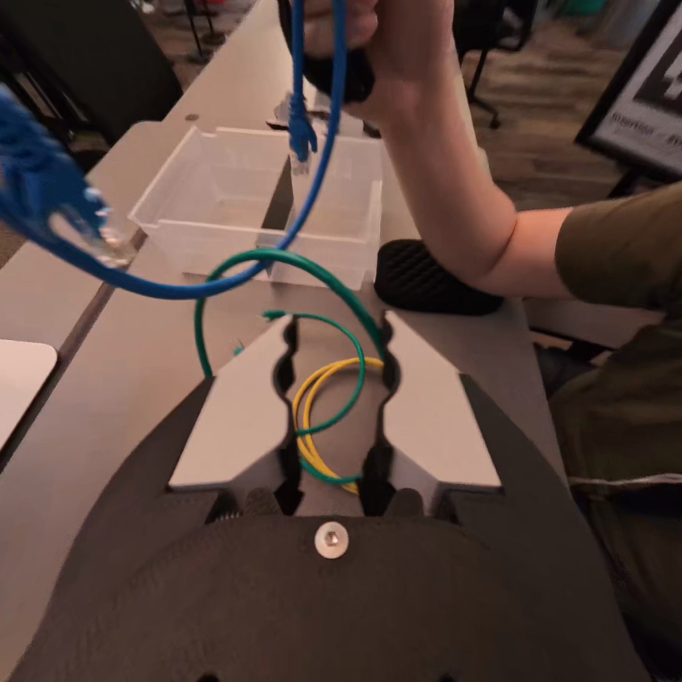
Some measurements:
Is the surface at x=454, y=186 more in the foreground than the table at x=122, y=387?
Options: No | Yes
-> Yes
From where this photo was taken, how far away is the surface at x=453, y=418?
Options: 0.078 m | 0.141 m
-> 0.078 m
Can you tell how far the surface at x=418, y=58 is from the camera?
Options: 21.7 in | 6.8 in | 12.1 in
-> 6.8 in
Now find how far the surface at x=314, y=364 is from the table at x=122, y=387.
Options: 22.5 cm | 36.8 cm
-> 22.5 cm
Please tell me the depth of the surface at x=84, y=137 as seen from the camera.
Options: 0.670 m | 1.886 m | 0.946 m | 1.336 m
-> 1.886 m
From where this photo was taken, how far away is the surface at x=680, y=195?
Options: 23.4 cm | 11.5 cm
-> 23.4 cm
